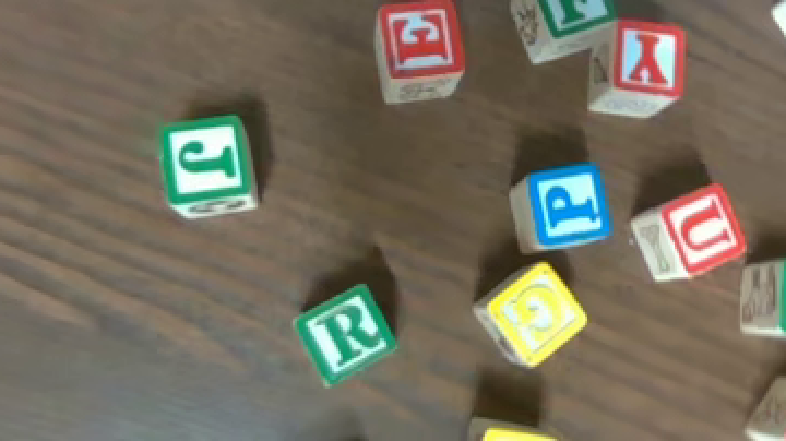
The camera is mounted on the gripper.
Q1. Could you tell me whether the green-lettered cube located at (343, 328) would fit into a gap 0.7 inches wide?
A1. no

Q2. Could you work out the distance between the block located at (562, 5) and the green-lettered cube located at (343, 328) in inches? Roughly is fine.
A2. 6 inches

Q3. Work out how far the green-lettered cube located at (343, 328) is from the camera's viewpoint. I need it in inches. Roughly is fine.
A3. 10 inches

